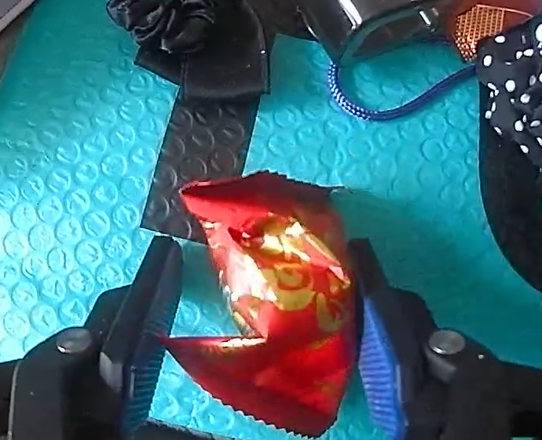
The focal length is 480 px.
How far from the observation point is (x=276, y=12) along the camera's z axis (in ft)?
0.587

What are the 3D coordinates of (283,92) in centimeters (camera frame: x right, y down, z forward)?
(0.5, -4.6, 17.2)

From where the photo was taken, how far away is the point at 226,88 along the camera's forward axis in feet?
0.527

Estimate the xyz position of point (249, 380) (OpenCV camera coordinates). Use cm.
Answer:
(-0.5, 3.6, 10.5)

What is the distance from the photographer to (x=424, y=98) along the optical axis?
0.563 feet

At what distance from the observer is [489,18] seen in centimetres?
17.2

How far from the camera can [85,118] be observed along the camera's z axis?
166 mm

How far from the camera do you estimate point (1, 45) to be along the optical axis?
17.3 centimetres

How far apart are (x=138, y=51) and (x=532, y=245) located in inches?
6.39

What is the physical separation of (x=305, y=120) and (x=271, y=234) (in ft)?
0.238

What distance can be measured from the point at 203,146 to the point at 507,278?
11.9 centimetres

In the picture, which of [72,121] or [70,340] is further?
[72,121]

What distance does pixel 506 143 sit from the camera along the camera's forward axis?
17.0 cm

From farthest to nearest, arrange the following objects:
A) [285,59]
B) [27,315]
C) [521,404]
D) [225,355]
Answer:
1. [285,59]
2. [27,315]
3. [225,355]
4. [521,404]

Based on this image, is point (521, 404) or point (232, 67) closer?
point (521, 404)

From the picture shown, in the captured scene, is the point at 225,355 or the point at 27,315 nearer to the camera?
the point at 225,355

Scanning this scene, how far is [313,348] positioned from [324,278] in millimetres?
16

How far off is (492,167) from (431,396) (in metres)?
0.117

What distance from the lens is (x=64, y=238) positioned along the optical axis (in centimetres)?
15.7

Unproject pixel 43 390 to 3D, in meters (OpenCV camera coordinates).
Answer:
(-0.036, 0.029, 0.069)

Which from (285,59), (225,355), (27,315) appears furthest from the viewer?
(285,59)

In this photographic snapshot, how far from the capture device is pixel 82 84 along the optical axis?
0.555 ft
